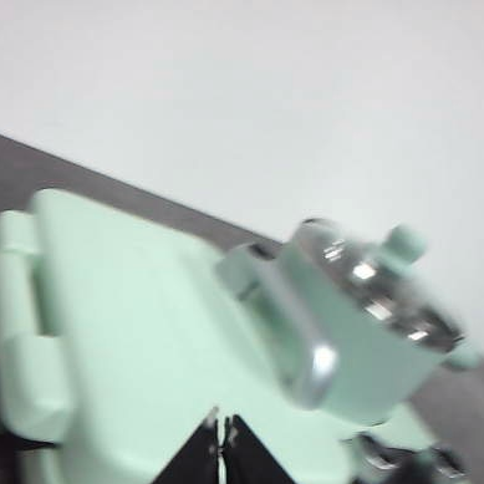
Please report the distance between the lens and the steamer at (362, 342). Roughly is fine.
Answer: I'd say 398 mm.
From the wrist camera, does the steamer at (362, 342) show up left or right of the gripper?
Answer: Confirmed: right.
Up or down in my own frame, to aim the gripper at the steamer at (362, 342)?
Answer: It's down in the gripper's frame.
